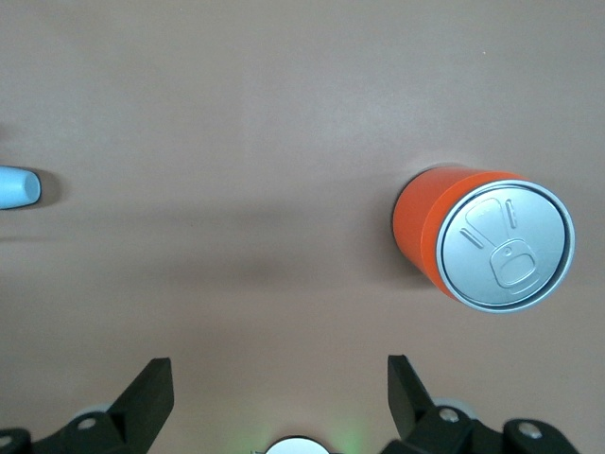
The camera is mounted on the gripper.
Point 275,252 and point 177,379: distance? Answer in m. roughly 0.325 m
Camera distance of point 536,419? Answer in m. Looks like 0.704 m.
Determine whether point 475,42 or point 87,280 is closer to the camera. Point 475,42 is closest.
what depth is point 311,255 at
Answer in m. Roughly 0.655 m from the viewpoint.
